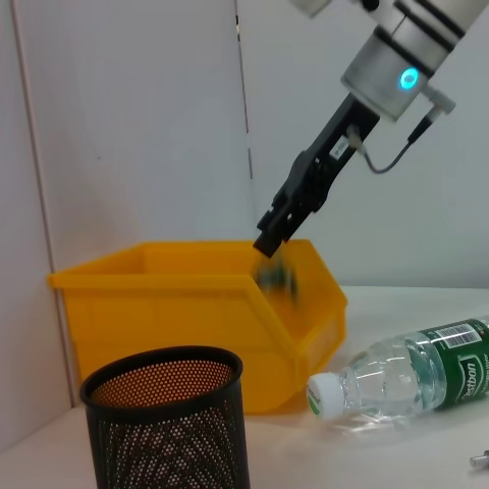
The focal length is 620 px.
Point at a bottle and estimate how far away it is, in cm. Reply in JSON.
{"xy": [429, 366], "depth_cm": 46.1}
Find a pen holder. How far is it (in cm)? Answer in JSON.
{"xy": [162, 428], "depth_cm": 29.9}
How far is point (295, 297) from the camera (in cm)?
59.5
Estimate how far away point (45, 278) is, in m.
0.514
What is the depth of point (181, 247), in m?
0.621
